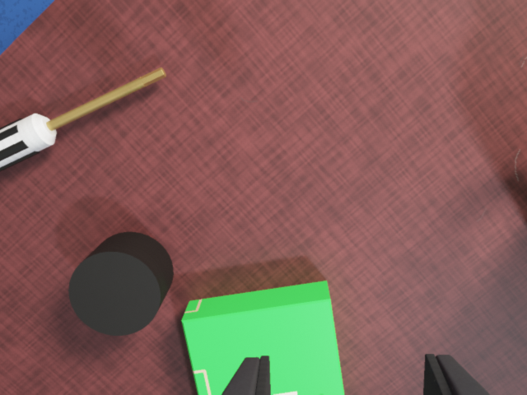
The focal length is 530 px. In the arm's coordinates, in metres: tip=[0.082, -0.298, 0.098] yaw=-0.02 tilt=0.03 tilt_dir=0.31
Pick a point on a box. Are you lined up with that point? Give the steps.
Box: pixel (266, 330)
Going straight down, the gripper lands at: (317, 232)
Offset right in the image ≈ -0.026 m
Offset up in the image ≈ -0.040 m
Image right, in the arm's axes = (cos(yaw), sin(yaw)) = (cos(-0.02), sin(-0.02)) = (1.000, -0.020)
Image up, in the arm's axes = (-sin(yaw), cos(yaw)) = (0.020, 1.000)
Move = offset right × image right + offset up × image up = -0.026 × (1.000, -0.020) + (-0.040) × (0.020, 1.000) = (-0.027, -0.039) m
New position = tip + move = (0.082, -0.298) + (-0.027, -0.039) = (0.055, -0.337) m
Length of the move = √((-0.027)² + (-0.039)²) = 0.047 m
Lined up (within 0.02 m)? 0.047 ≥ 0.02, so no
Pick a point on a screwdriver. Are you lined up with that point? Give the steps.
Screwdriver: pixel (25, 138)
Going straight down, the gripper lands at: (317, 232)
Offset right in the image ≈ -0.126 m
Offset up in the image ≈ 0.049 m
Image right, in the arm's axes = (cos(yaw), sin(yaw)) = (cos(-0.02), sin(-0.02)) = (1.000, -0.020)
Image up, in the arm's axes = (-sin(yaw), cos(yaw)) = (0.020, 1.000)
Move = offset right × image right + offset up × image up = -0.126 × (1.000, -0.020) + 0.049 × (0.020, 1.000) = (-0.125, 0.052) m
New position = tip + move = (0.082, -0.298) + (-0.125, 0.052) = (-0.043, -0.246) m
Length of the move = √((-0.125)² + 0.052²) = 0.135 m
Lined up (within 0.02 m)? 0.135 ≥ 0.02, so no
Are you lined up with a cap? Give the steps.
Cap: pixel (121, 284)
Going straight down, the gripper lands at: (317, 232)
Offset right in the image ≈ -0.088 m
Offset up in the image ≈ -0.013 m
Image right, in the arm's axes = (cos(yaw), sin(yaw)) = (cos(-0.02), sin(-0.02)) = (1.000, -0.020)
Image up, in the arm's axes = (-sin(yaw), cos(yaw)) = (0.020, 1.000)
Move = offset right × image right + offset up × image up = -0.088 × (1.000, -0.020) + (-0.013) × (0.020, 1.000) = (-0.088, -0.011) m
New position = tip + move = (0.082, -0.298) + (-0.088, -0.011) = (-0.006, -0.309) m
Length of the move = √((-0.088)² + (-0.011)²) = 0.089 m
Lined up (within 0.02 m)? 0.089 ≥ 0.02, so no
